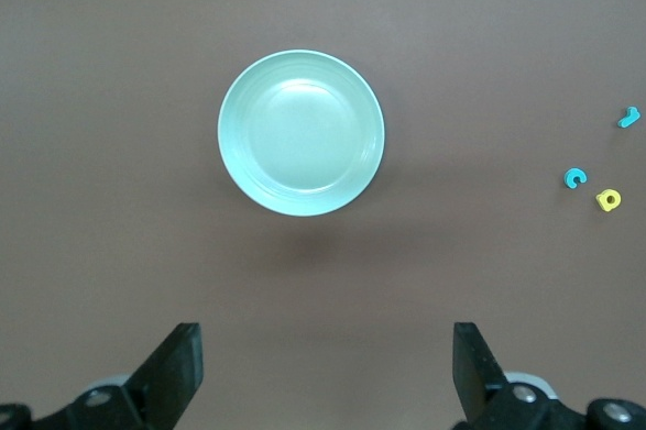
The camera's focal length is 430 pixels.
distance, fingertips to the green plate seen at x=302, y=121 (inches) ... 15.1
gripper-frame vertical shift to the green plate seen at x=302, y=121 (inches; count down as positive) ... -3.6
